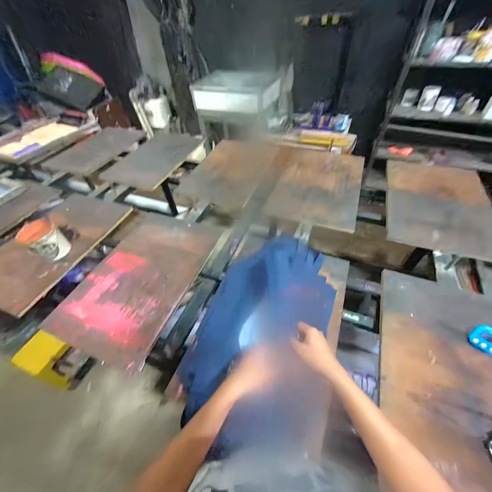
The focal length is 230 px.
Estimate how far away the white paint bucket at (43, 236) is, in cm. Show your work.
Edge pixels: (23, 225), (69, 251)
True span ~ 21.4 cm
Apparent span = sqrt((69 - 23)**2 + (251 - 225)**2) = 53 px
Depth = focal length * true span / apparent span = 230 * 21.4 / 53 = 92.9 cm
